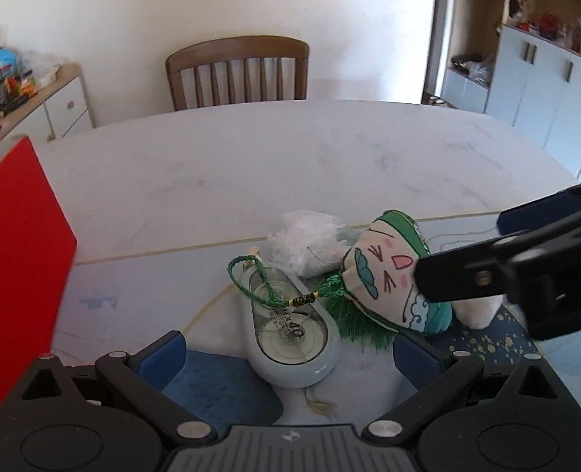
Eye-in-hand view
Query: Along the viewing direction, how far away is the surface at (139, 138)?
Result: 384 mm.
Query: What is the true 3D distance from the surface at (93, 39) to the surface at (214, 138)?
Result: 881 mm.
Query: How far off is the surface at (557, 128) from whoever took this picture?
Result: 1468 mm.
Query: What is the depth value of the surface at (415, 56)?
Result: 1074 mm.
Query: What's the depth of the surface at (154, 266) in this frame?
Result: 221 mm.
